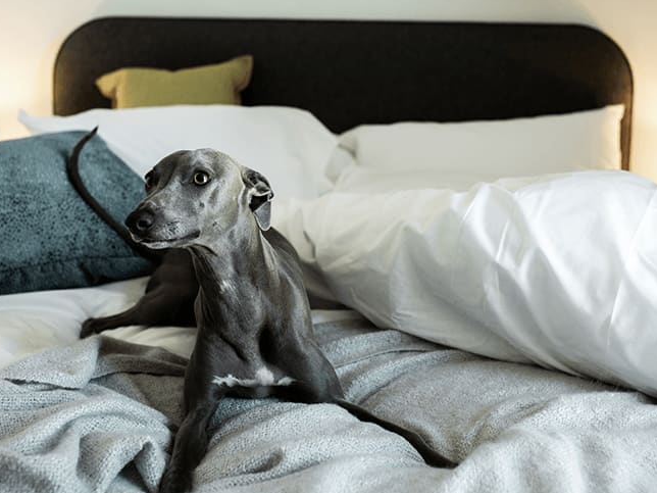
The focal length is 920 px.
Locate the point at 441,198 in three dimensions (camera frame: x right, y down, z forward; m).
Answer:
(0.21, -0.09, 1.69)

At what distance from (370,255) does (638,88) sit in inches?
71.1

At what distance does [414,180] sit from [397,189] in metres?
0.10

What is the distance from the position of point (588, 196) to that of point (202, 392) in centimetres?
70

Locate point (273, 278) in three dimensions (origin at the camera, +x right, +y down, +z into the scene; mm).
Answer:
(-85, 50, 1446)

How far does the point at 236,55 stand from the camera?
2.97 m

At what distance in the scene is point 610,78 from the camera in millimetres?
3000

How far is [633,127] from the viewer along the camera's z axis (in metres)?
3.14

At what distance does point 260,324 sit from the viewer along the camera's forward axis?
4.68 ft

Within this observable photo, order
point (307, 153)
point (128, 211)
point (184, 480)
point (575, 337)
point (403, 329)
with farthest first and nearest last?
point (307, 153) > point (128, 211) > point (403, 329) > point (575, 337) > point (184, 480)

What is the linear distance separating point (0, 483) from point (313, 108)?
206 cm

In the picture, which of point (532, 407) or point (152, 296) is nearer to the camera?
point (532, 407)

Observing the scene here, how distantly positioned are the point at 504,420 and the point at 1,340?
903mm

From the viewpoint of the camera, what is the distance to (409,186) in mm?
2386

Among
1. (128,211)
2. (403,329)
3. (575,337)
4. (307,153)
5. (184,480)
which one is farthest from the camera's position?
(307,153)

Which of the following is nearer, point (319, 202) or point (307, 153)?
point (319, 202)

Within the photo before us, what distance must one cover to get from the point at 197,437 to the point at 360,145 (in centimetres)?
156

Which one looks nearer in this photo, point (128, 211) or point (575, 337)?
point (575, 337)

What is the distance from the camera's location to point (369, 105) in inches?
118

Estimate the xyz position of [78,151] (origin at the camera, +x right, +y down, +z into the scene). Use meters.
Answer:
(-0.57, -0.22, 2.11)

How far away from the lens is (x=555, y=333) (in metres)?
1.45

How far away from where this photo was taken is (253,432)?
4.21ft

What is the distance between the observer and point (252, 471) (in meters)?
1.17
